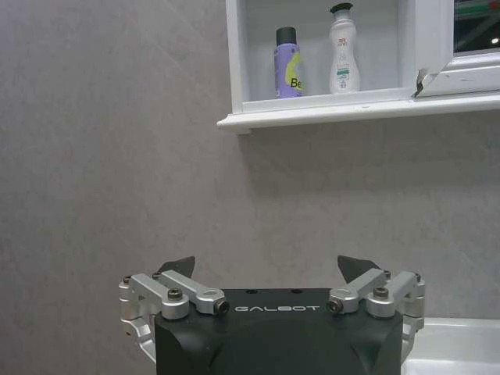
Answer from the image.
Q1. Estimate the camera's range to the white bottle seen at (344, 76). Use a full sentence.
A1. The distance between the lens and the white bottle seen at (344, 76) is 47.9cm.

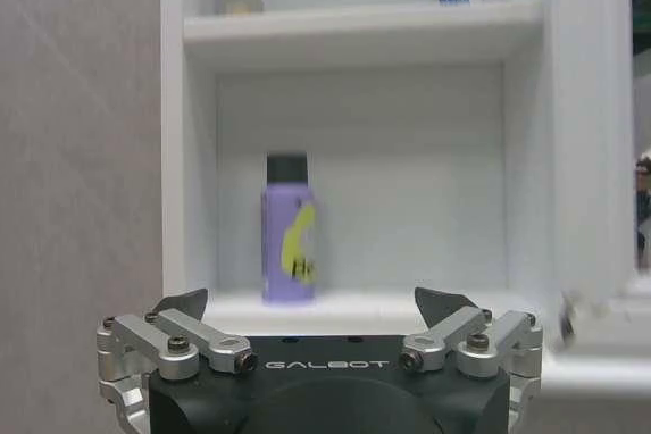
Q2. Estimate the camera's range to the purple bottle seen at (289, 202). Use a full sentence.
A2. The distance between the lens and the purple bottle seen at (289, 202) is 32.2cm.

